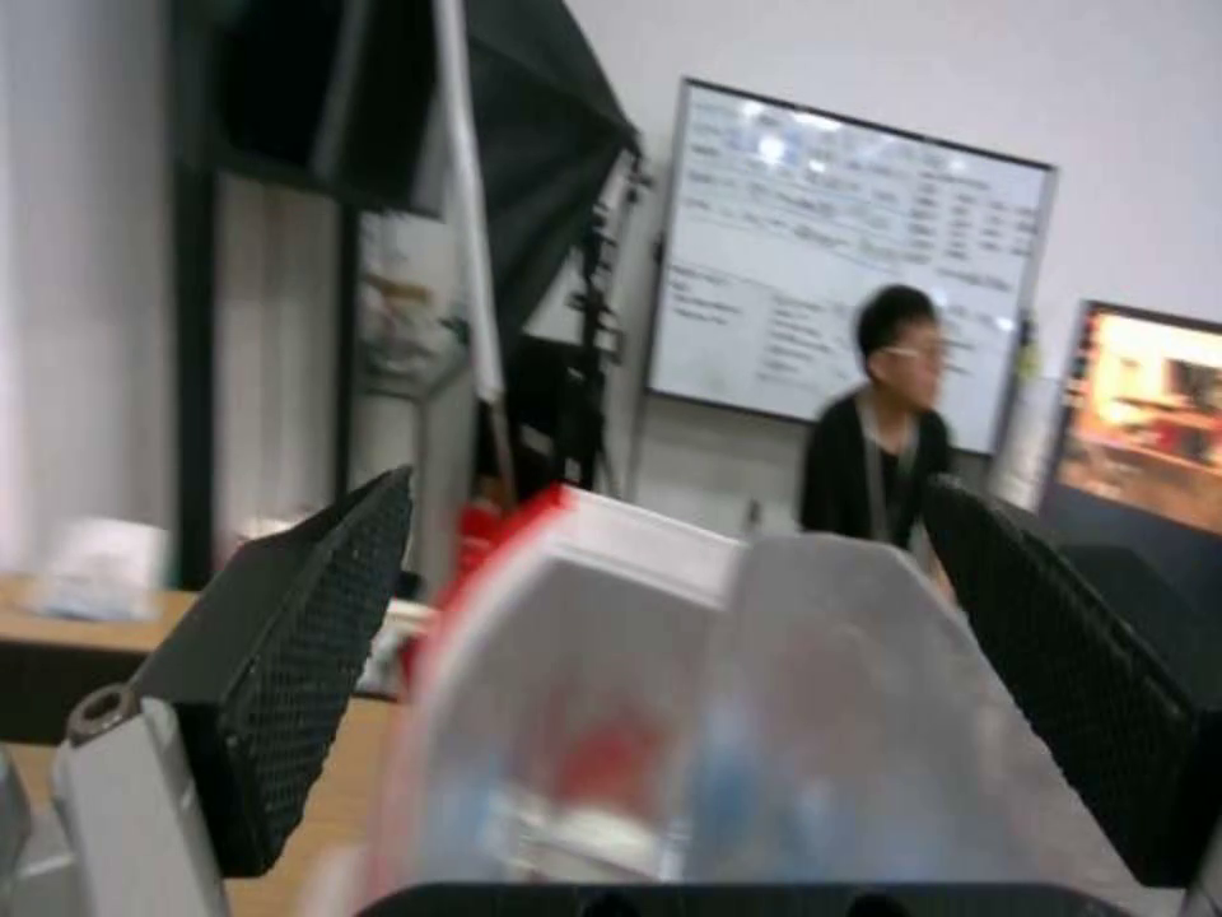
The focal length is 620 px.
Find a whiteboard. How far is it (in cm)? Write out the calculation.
Position in the image: (803, 208)
Endpoints: (668, 235), (1022, 306)
Size in pixels = √((1022 − 668)² + (306 − 235)²) = 361 px
Physical size ≈ 146.1 cm
Depth = focal length × physical size / size in pixels = 620 × 146.1 / 361 = 250.9 cm
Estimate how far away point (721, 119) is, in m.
2.275
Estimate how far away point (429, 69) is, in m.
1.117
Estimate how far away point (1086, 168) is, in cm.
241.5
